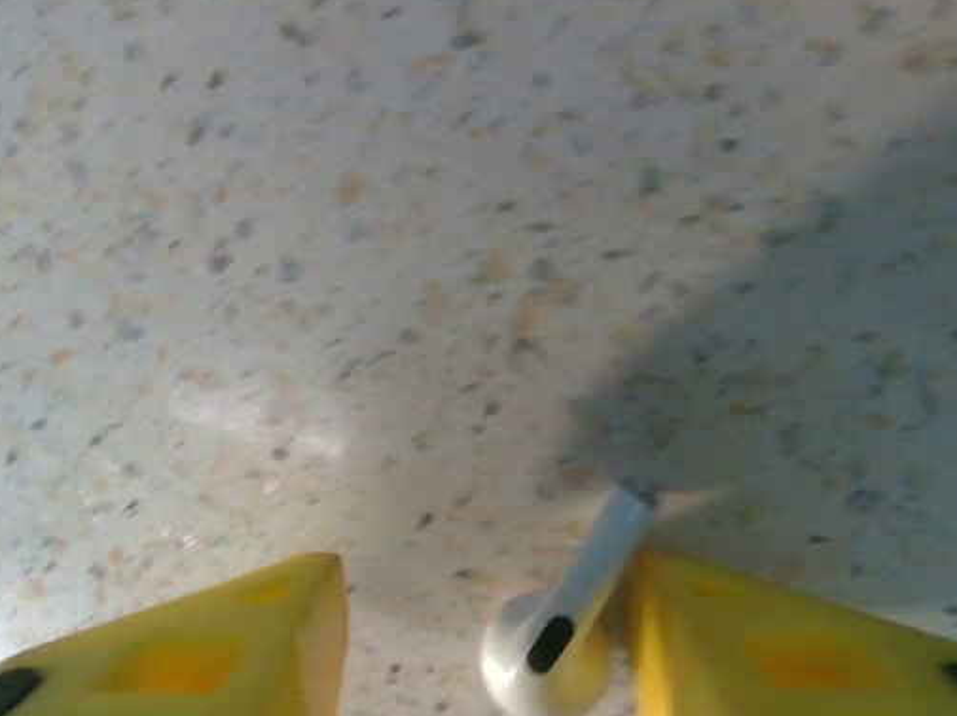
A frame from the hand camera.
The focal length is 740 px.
Can you tell me how I should move the hand, sideways, vertically and forward or back, to get to the white earbud, in cm?
Answer:
right 0.9 cm, down 0.3 cm, back 0.3 cm
